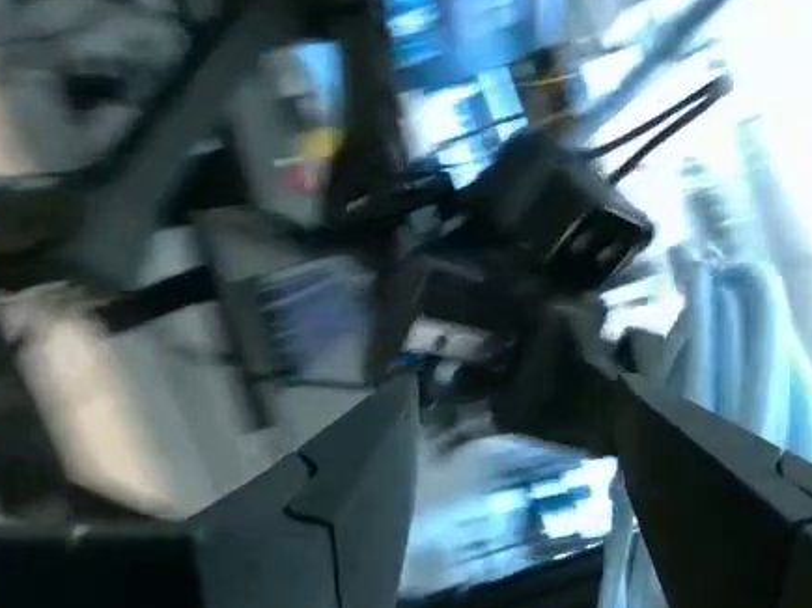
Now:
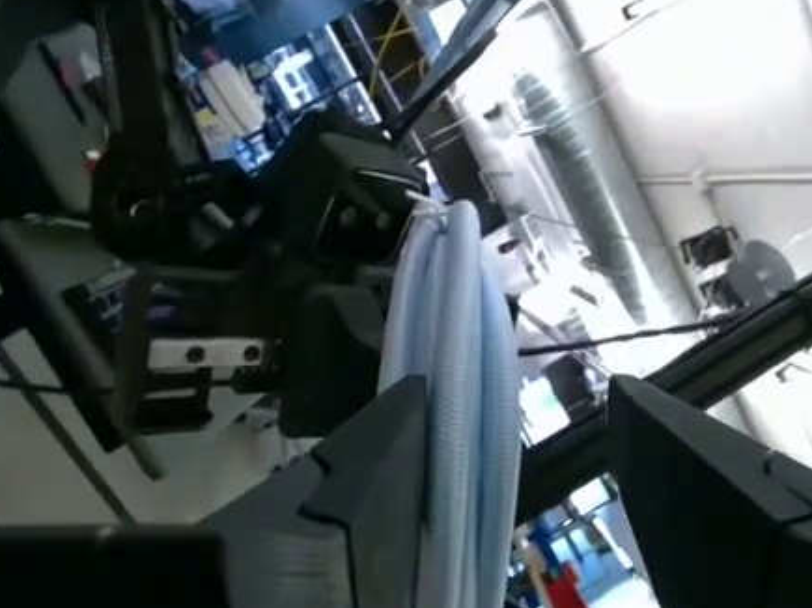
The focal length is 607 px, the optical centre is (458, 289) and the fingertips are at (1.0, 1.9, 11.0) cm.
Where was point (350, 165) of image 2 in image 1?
[591, 197]
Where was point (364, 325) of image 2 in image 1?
[592, 347]
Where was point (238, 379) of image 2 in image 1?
[459, 373]
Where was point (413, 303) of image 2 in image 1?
[712, 344]
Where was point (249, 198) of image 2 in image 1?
[451, 211]
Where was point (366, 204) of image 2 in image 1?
[597, 236]
